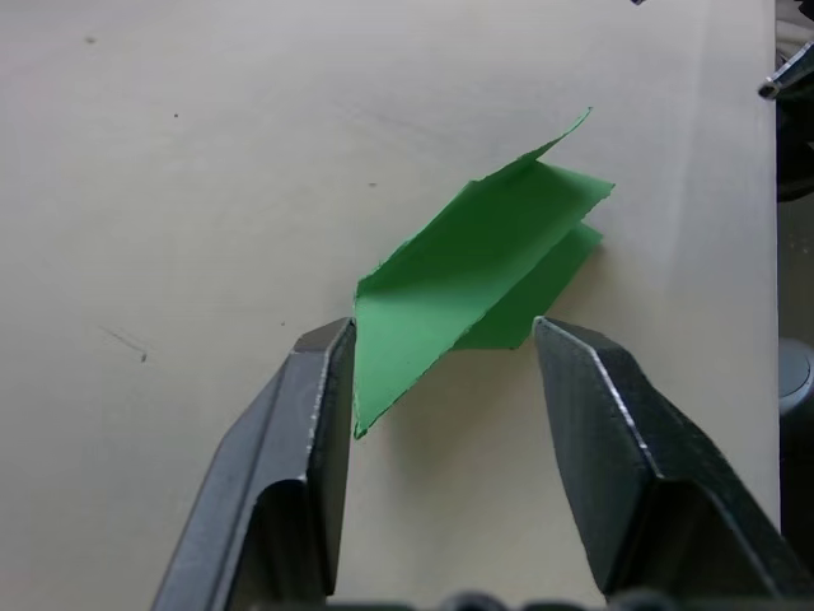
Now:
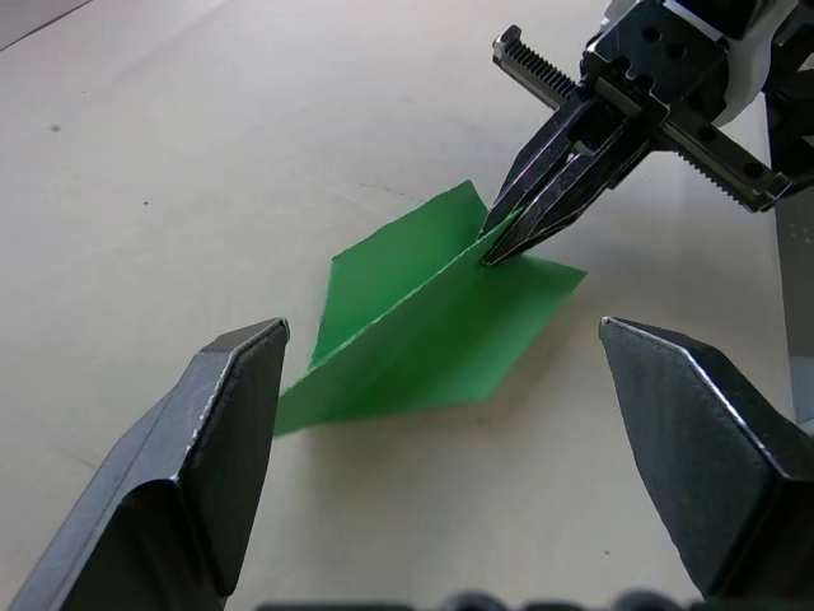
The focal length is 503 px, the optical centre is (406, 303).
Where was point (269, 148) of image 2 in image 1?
[296, 75]
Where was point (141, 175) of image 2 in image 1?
[173, 87]
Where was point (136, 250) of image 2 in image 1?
[167, 153]
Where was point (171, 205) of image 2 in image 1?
[201, 117]
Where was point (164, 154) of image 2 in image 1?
[195, 71]
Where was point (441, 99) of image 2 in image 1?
[465, 47]
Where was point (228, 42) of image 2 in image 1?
out of view
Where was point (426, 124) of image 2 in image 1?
[449, 67]
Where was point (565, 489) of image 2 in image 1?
hidden
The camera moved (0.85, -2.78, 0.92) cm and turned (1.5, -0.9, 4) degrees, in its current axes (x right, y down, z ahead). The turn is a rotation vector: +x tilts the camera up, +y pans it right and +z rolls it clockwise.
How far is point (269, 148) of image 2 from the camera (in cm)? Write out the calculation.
In image 1: (296, 75)
Lens distortion: small
Corrected for the turn = (296, 75) rotated by (-1.5, 0.9, -4) degrees = (290, 99)
Parallax in y = 99 - 148 = -49 px
Pixels from centre = 99 - 303 = -204 px
Depth = (focal length * move down - pixels from centre * move ahead) / parallax = (503 * (-2.78) - (-204) * 0.92) / (-49) = (-1398.34 - (-187.68)) / (-49) = -1210.66 / (-49) = 24.7 cm
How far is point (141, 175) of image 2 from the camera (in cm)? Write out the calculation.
In image 1: (173, 87)
Lens distortion: small
Corrected for the turn = (173, 87) rotated by (-1.5, 0.9, -4) degrees = (171, 120)
Parallax in y = 120 - 175 = -55 px
Pixels from centre = 120 - 303 = -183 px
Depth = (focal length * move down - pixels from centre * move ahead) / parallax = (503 * (-2.78) - (-183) * 0.92) / (-55) = (-1398.34 - (-168.36)) / (-55) = -1229.98 / (-55) = 22.4 cm
